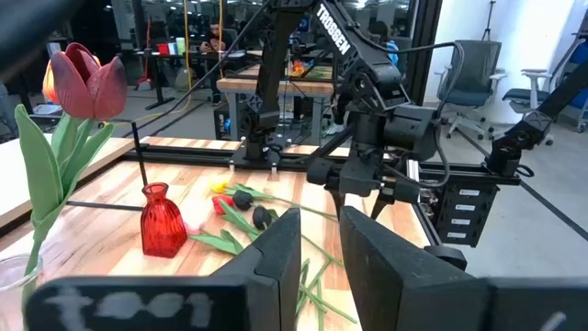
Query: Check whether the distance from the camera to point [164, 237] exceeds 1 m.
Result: no
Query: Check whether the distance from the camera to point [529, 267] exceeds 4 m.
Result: no
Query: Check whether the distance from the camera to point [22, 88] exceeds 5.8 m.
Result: no
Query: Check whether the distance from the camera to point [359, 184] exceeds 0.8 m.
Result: no
